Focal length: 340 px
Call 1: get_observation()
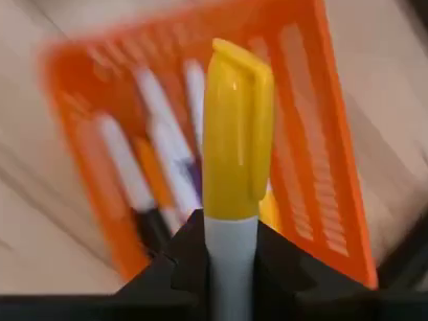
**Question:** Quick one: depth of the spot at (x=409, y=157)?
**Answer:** 9.7 in

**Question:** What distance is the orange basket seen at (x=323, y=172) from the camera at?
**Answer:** 6.9 in

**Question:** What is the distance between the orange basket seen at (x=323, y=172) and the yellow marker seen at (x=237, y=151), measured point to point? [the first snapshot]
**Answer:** 4.6 in

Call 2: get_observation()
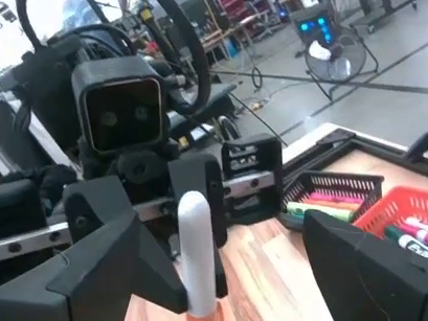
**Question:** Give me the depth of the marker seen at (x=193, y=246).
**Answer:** 4.4 in

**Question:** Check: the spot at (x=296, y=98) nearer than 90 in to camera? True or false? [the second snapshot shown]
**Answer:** false

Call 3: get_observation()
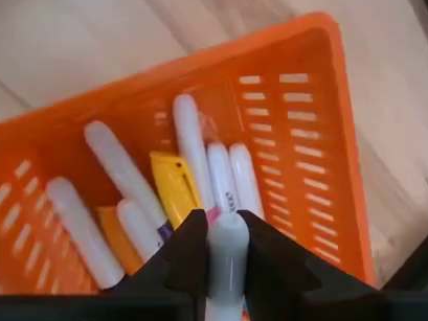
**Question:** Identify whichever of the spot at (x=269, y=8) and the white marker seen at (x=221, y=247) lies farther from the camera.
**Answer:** the spot at (x=269, y=8)

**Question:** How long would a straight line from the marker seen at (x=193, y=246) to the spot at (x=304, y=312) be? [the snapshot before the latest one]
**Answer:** 15.1 in

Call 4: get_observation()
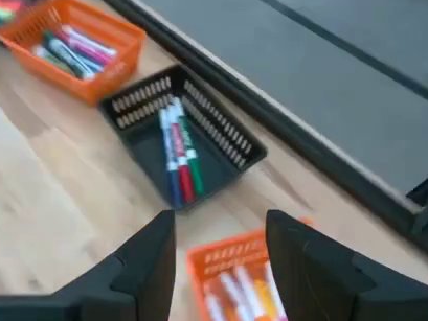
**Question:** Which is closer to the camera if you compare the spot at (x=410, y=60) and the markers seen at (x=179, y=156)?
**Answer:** the markers seen at (x=179, y=156)

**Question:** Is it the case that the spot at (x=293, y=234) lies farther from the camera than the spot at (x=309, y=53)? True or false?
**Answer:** false

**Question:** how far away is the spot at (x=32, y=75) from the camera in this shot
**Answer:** 17.2 in

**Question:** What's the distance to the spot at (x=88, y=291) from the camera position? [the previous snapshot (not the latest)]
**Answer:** 5.4 in

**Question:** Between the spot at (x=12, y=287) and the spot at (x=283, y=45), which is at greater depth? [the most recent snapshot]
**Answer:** the spot at (x=283, y=45)

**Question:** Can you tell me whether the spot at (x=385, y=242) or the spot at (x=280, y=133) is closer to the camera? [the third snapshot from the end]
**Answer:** the spot at (x=385, y=242)

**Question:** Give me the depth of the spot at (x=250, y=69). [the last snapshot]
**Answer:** 67.7 in

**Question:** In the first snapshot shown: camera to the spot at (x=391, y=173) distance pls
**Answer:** 9.6 in

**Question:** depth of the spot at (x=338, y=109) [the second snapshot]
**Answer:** 119.2 in

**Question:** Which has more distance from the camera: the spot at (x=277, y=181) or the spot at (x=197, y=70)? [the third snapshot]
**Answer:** the spot at (x=277, y=181)

